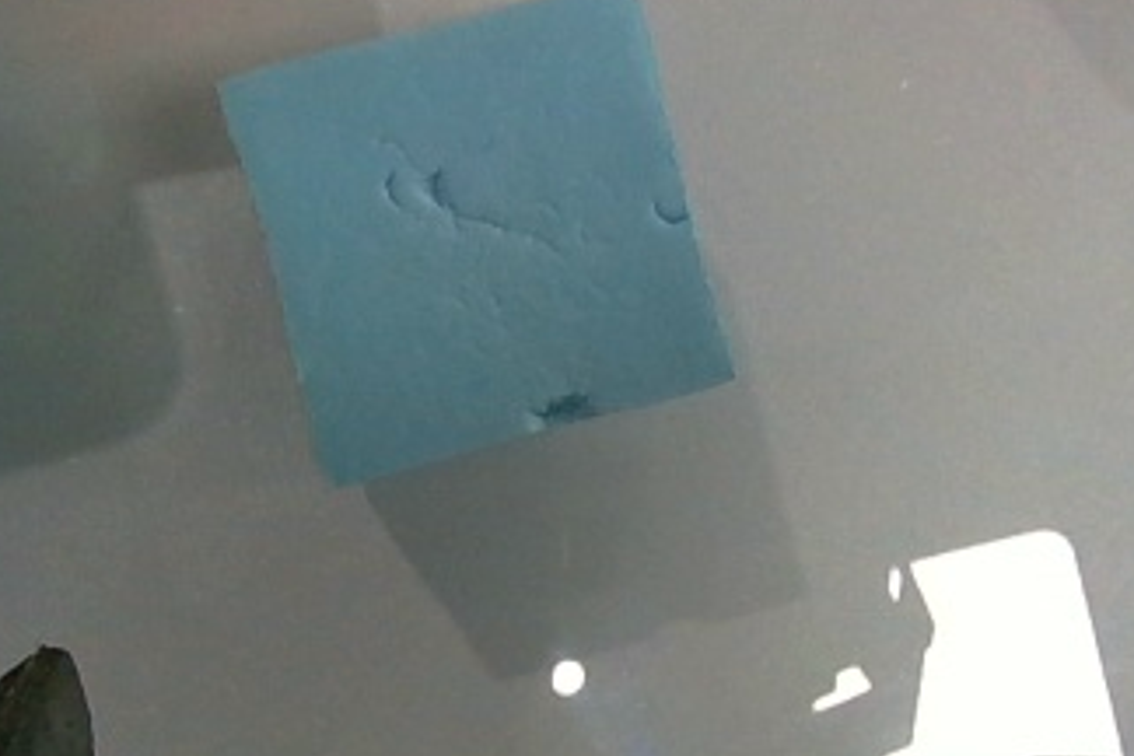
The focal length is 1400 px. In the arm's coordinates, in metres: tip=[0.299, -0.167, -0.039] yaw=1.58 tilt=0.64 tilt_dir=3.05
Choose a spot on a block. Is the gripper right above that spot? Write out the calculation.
Block: pixel (463, 183)
Going straight down, the gripper lands at: (480, 628)
Gap right in the image ≈ -0.008 m
Gap up in the image ≈ 0.062 m
Image right, in the arm's axes = (cos(yaw), sin(yaw)) = (cos(1.58), sin(1.58)) = (-0.009, 1.000)
Image up, in the arm's axes = (-sin(yaw), cos(yaw)) = (-1.000, -0.009)
Move = gap right · image right + gap up · image up = -0.008 · (-0.009, 1.000) + 0.062 · (-1.000, -0.009) = (-0.062, -0.009) m
New position = tip + move = (0.299, -0.167) + (-0.062, -0.009) = (0.237, -0.176) m
Distance to move = √((-0.062)² + (-0.009)²) = 0.063 m
Lined up (within 0.02 m)? 0.063 ≥ 0.02, so no
